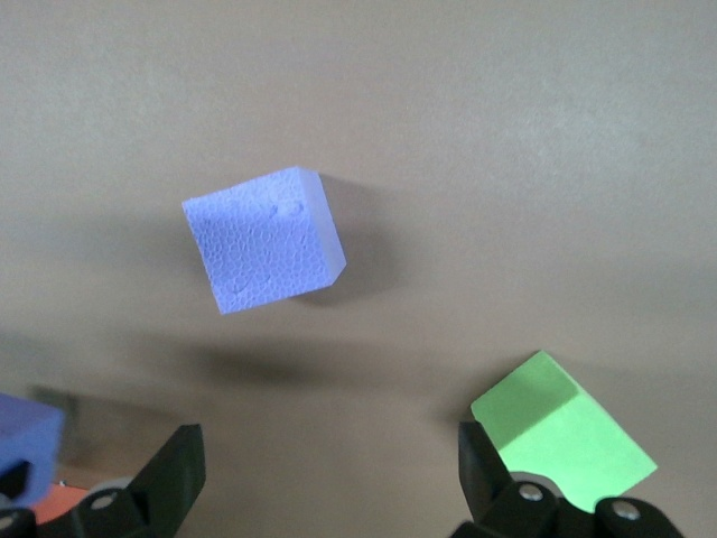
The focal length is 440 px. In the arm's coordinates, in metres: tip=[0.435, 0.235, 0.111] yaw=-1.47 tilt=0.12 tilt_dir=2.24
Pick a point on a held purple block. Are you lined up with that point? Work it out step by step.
Held purple block: pixel (25, 438)
Where the gripper would land: (361, 331)
Error right in the image ≈ -0.172 m
Error up in the image ≈ -0.038 m
Image right, in the arm's axes = (cos(yaw), sin(yaw)) = (cos(-1.47), sin(-1.47)) = (0.101, -0.995)
Image up, in the arm's axes = (-sin(yaw), cos(yaw)) = (0.995, 0.101)
Move = error right × image right + error up × image up = -0.172 × (0.101, -0.995) + (-0.038) × (0.995, 0.101) = (-0.055, 0.167) m
Goal = tip + move = (0.435, 0.235) + (-0.055, 0.167) = (0.380, 0.402) m
Distance to move = √((-0.055)² + 0.167²) = 0.176 m
Lined up (within 0.02 m)? 0.176 ≥ 0.02, so no
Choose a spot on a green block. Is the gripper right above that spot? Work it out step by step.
Green block: pixel (560, 438)
Where the gripper would land: (361, 331)
Error right in the image ≈ 0.106 m
Error up in the image ≈ -0.035 m
Image right, in the arm's axes = (cos(yaw), sin(yaw)) = (cos(-1.47), sin(-1.47)) = (0.101, -0.995)
Image up, in the arm's axes = (-sin(yaw), cos(yaw)) = (0.995, 0.101)
Move = error right × image right + error up × image up = 0.106 × (0.101, -0.995) + (-0.035) × (0.995, 0.101) = (-0.024, -0.109) m
Goal = tip + move = (0.435, 0.235) + (-0.024, -0.109) = (0.411, 0.126) m
Distance to move = √((-0.024)² + (-0.109)²) = 0.112 m
Lined up (within 0.02 m)? 0.112 ≥ 0.02, so no
